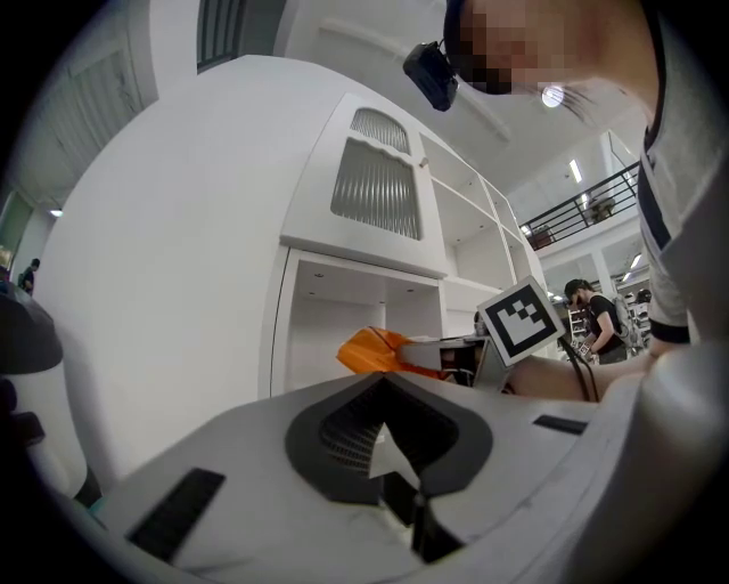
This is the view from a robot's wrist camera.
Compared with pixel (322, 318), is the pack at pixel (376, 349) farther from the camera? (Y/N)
N.
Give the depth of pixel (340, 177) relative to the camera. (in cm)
25.8
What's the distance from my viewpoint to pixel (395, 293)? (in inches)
14.4
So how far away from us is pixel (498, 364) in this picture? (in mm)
140
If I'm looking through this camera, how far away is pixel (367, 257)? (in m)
0.261
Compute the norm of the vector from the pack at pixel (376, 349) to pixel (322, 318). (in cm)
22.9
